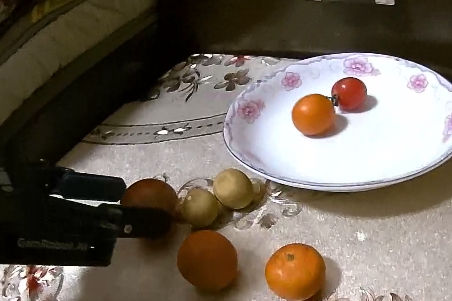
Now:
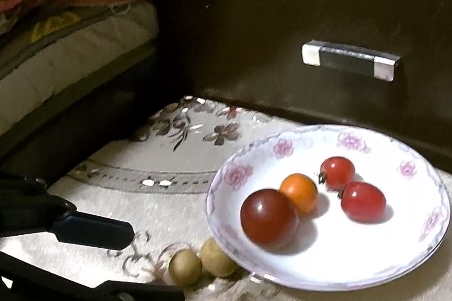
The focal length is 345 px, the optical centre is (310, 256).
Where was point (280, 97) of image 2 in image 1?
[286, 41]
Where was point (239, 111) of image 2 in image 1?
[247, 58]
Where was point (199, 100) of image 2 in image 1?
[207, 55]
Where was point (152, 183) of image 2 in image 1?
[166, 132]
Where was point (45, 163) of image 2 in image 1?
[58, 133]
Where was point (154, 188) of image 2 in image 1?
[169, 136]
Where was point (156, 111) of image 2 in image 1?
[165, 72]
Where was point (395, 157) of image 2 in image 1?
[404, 73]
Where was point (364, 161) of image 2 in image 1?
[374, 83]
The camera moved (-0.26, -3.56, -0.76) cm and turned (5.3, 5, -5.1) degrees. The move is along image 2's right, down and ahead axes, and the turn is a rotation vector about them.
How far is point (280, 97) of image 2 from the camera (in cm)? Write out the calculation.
Same point in image 1: (286, 41)
Lens distortion: too large to triangulate
Estimated depth ≈ 35.4 cm
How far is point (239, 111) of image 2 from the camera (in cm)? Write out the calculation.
Same point in image 1: (247, 58)
Lens distortion: too large to triangulate
Estimated depth ≈ 37.3 cm
